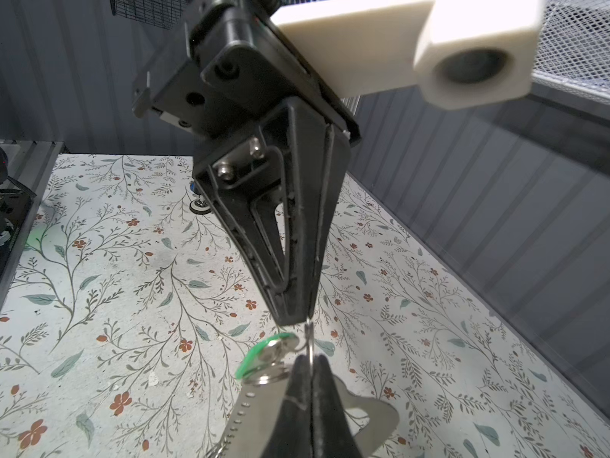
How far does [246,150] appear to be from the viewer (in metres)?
0.113

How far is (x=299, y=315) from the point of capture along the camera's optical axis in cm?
10.5

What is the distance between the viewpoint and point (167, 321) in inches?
13.40

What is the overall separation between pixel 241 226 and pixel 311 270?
0.040 m

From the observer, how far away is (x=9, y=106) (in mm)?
527

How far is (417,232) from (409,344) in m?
0.349

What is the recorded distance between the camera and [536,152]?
1.442 ft

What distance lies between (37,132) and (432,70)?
0.798 meters

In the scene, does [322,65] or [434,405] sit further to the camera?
[434,405]

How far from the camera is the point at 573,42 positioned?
307 mm

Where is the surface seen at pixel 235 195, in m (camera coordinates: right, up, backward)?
(-0.035, 0.016, -0.128)

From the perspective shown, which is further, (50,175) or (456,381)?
(50,175)

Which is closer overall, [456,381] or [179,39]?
[179,39]

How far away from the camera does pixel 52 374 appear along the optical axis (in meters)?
0.273

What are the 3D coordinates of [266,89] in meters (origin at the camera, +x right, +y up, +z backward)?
(-0.014, 0.049, -0.095)

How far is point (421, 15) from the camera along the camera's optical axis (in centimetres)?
8.8

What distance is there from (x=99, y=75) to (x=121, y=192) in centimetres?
25.1
